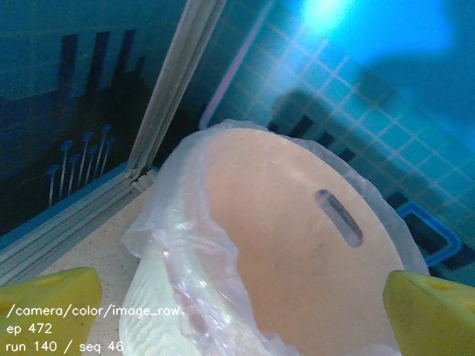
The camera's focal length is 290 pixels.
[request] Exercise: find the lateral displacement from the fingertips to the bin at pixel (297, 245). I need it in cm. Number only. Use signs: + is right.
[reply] 8.3
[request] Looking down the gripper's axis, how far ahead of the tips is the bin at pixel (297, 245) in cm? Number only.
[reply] 27.4
